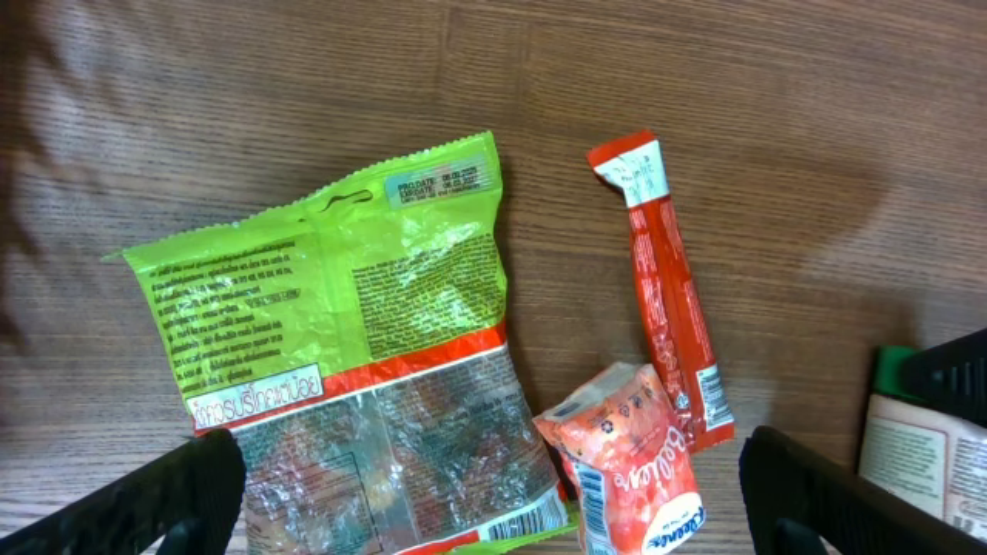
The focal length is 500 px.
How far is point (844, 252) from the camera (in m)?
0.257
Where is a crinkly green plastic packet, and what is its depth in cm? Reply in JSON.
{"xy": [330, 278], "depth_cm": 19.2}
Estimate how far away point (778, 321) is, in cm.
25.1
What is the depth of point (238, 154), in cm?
20.8
